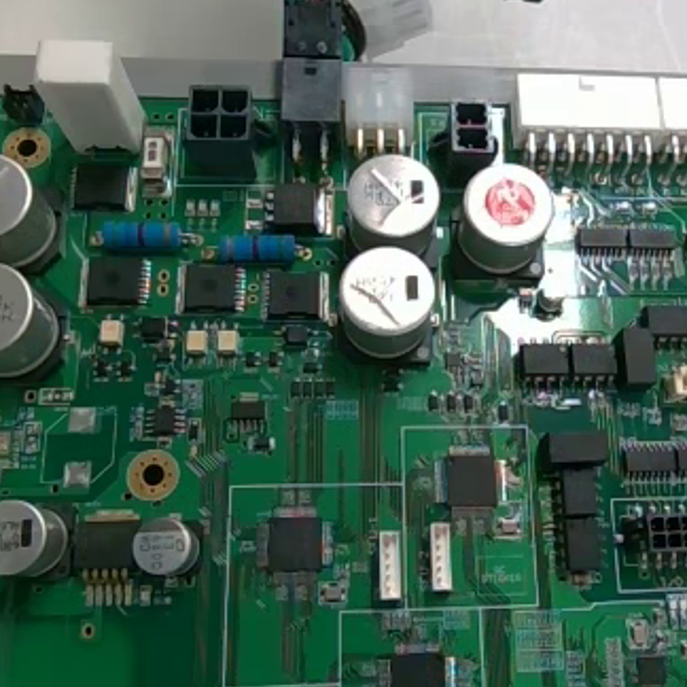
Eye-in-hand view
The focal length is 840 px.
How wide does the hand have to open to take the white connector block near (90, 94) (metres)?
The estimated width of the white connector block near (90, 94) is 0.018 m.

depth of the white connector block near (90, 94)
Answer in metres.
The z-distance from the camera to the white connector block near (90, 94) is 0.154 m.

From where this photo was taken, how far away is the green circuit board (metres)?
The camera is separated from the green circuit board by 0.151 m.

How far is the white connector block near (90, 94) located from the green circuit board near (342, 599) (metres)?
The vector from the white connector block near (90, 94) to the green circuit board near (342, 599) has a length of 0.104 m.

